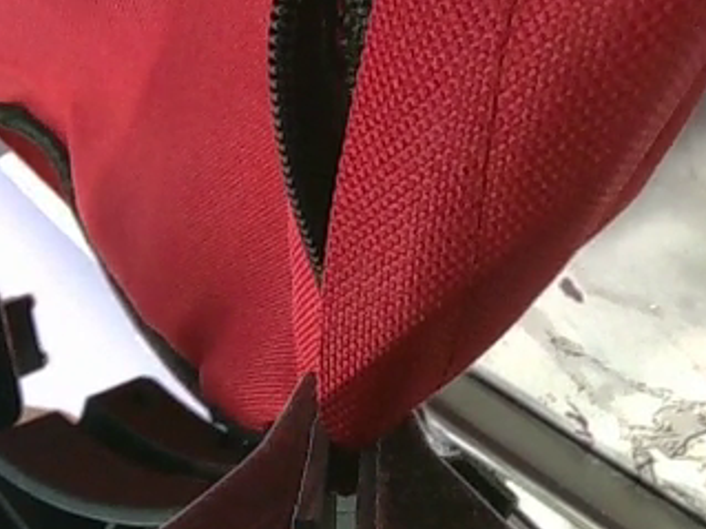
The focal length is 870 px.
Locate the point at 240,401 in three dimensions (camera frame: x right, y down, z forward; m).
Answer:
(-0.028, 0.035, 0.220)

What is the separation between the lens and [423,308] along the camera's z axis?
0.348 feet

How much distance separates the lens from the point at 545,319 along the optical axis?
0.269m

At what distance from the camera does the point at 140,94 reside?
21.9cm

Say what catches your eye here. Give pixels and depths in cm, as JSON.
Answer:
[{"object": "open zipper teeth", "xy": [299, 71], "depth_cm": 11.7}]

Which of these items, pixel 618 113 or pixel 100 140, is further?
pixel 100 140

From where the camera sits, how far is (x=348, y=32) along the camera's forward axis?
0.114 metres

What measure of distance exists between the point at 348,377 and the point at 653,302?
0.433ft

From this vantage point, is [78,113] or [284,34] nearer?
[284,34]

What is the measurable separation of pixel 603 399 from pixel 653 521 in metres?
0.052

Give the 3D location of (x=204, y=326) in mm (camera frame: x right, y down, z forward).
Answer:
(-39, 16, 230)

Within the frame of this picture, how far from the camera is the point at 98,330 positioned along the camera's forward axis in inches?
34.83

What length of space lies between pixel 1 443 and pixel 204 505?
13.2cm

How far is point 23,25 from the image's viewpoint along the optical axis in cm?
24.3

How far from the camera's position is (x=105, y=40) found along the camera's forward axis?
0.722 feet

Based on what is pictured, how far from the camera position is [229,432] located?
222 millimetres

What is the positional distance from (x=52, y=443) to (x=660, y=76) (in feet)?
0.546

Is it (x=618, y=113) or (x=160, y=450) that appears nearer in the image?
(x=618, y=113)
